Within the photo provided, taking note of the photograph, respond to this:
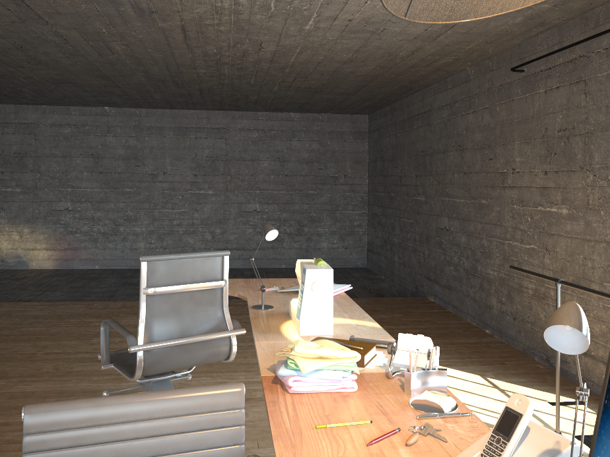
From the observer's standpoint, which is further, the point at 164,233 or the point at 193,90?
the point at 164,233

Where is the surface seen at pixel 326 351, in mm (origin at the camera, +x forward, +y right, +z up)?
(1751, 63, -357)

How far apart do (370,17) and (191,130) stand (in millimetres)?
5931

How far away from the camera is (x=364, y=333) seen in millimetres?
2413

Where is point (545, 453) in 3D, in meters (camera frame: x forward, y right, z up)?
(1.21, 0.48, -0.44)

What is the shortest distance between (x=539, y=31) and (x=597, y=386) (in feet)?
8.33

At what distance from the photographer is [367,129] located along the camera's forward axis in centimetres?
983

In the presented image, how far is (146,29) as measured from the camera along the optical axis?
4371mm

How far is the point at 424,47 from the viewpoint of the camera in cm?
485

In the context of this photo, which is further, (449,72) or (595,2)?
(449,72)

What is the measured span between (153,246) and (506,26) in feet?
22.5

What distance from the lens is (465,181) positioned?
5.85 metres

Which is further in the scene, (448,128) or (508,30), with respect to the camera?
(448,128)

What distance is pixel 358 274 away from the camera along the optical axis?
30.2ft

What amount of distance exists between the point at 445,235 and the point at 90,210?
18.9 ft

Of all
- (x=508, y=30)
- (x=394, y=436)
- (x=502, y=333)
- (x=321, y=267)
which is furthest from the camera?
(x=502, y=333)

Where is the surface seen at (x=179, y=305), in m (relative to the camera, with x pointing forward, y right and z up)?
(2.70, -0.57, -0.35)

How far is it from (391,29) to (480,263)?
2.44m

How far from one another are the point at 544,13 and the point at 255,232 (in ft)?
21.5

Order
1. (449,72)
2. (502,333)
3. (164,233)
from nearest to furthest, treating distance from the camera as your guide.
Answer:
(502,333)
(449,72)
(164,233)

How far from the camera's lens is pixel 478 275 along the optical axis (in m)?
5.62

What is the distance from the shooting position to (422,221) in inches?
281

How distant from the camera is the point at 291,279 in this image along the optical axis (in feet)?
12.1
